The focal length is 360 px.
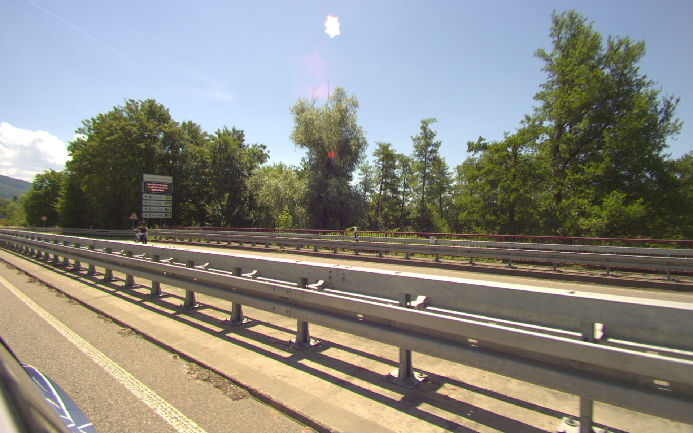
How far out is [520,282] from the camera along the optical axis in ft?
33.9

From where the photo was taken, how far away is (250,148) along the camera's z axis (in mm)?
39776

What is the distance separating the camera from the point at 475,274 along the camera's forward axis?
12.1 meters

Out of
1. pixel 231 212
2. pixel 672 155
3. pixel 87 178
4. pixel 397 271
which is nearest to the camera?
pixel 397 271

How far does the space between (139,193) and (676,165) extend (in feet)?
162

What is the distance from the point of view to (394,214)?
141 feet

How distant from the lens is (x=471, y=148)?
2673 centimetres

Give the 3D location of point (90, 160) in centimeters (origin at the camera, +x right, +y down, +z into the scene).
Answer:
(-3084, -657, 4430)

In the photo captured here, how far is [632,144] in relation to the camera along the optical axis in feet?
71.2

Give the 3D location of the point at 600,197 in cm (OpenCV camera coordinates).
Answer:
(1614, -110, 2245)

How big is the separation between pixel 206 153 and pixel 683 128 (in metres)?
39.8

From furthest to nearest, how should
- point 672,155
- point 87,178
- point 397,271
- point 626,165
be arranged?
point 87,178 → point 626,165 → point 672,155 → point 397,271

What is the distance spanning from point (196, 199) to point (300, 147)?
574 inches

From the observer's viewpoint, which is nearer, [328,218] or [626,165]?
[626,165]

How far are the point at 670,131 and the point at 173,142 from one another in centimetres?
4251

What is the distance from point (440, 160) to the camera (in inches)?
1469

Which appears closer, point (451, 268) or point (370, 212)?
point (451, 268)

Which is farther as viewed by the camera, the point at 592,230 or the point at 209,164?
the point at 209,164

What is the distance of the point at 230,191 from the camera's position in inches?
1424

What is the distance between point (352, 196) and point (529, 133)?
1520 cm

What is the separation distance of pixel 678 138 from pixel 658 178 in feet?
19.2

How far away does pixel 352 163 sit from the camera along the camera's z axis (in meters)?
35.7

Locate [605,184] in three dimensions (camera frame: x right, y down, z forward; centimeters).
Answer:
(1695, -192, 2306)
